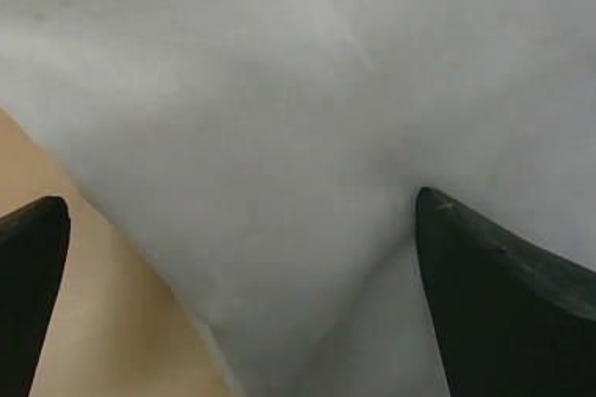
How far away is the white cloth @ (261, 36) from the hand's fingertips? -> 41 mm
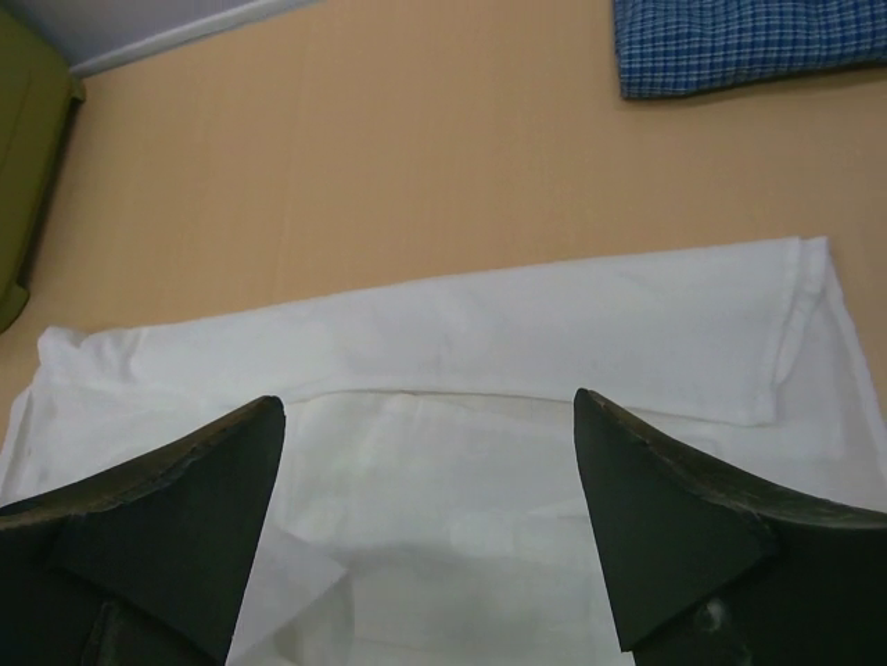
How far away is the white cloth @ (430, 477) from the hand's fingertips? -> 206 mm
